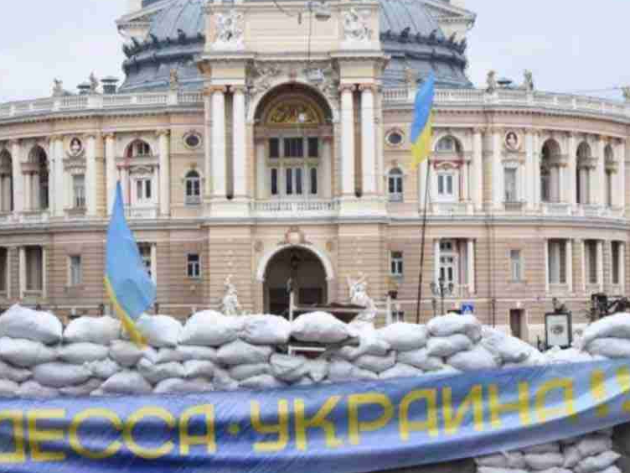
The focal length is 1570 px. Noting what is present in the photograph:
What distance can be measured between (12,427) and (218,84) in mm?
54726

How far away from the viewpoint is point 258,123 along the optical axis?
7001cm

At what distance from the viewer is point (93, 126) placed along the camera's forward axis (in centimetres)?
7283

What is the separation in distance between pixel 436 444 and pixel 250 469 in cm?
165

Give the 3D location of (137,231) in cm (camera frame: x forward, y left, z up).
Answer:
(7163, 810, 21)

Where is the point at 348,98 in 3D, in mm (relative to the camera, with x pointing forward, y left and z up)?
(67963, -1436, 5979)

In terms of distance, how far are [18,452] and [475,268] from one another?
5796cm

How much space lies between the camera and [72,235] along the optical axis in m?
72.9

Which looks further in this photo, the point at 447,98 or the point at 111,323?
the point at 447,98

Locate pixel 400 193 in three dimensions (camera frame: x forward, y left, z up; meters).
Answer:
(71.51, -3.92, 1.97)

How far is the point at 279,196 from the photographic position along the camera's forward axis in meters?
70.7

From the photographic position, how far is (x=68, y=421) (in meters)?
13.7

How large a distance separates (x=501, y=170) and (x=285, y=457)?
58744mm

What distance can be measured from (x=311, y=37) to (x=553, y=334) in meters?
37.5

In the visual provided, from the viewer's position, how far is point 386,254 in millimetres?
68658

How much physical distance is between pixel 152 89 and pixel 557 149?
20.1 m

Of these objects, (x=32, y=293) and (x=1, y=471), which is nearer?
(x=1, y=471)

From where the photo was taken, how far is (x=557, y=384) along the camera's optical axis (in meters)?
14.0

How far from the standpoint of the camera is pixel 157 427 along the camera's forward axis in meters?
13.8

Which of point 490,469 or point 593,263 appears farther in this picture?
point 593,263

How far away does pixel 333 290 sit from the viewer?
67.8 m
